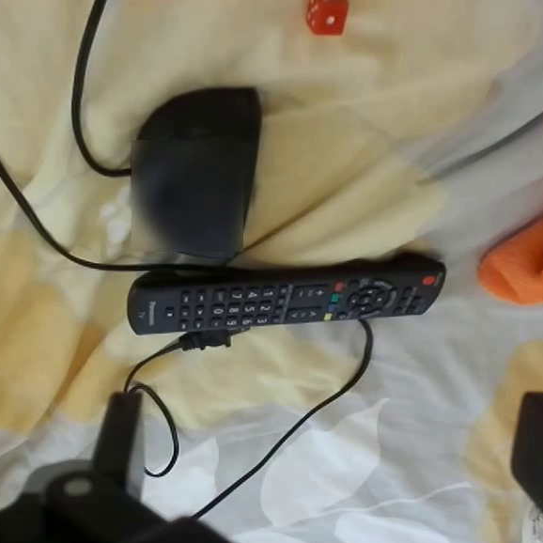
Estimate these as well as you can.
What's the distance from my viewpoint to the long black remote?
[a] 44.7 cm
[b] 80.3 cm
[c] 144.3 cm
[d] 259.2 cm
[a] 44.7 cm

The long black remote — real length?
[a] 21.2 cm
[b] 12.4 cm
[a] 21.2 cm

